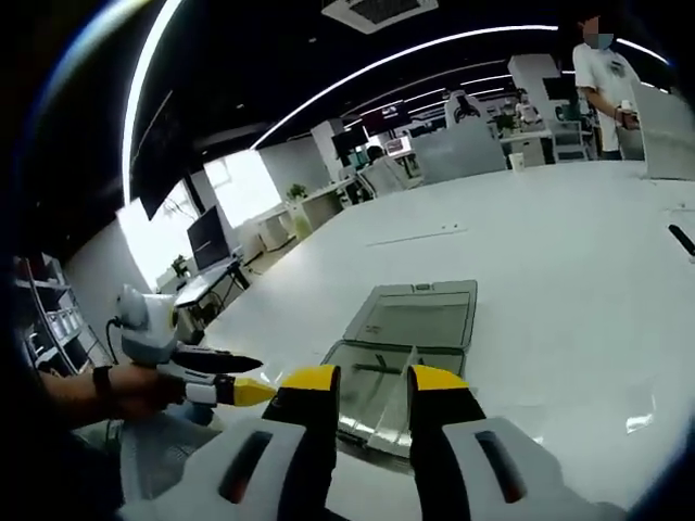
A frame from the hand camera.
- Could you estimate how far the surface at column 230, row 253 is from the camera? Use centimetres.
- 81.0 centimetres.
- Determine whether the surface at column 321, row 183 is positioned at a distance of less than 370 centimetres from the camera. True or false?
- False.
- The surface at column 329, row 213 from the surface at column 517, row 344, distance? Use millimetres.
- 4580 millimetres.
